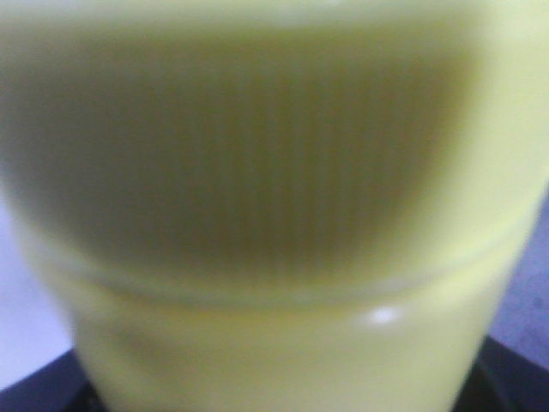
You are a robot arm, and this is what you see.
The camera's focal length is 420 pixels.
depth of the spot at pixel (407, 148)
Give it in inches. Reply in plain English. Measured from the camera, the spot at pixel (407, 148) is 3.9 inches away.
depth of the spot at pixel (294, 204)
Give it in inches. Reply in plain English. Measured from the camera, the spot at pixel (294, 204) is 3.2 inches away.
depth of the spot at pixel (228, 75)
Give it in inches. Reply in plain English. Measured from the camera, the spot at pixel (228, 75) is 3.4 inches away.
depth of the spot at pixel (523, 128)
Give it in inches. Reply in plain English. Measured from the camera, the spot at pixel (523, 128) is 6.0 inches away.
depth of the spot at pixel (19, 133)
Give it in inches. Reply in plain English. Measured from the camera, the spot at pixel (19, 133) is 3.8 inches away.
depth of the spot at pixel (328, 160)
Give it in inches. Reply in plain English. Measured from the camera, the spot at pixel (328, 160) is 3.4 inches away.
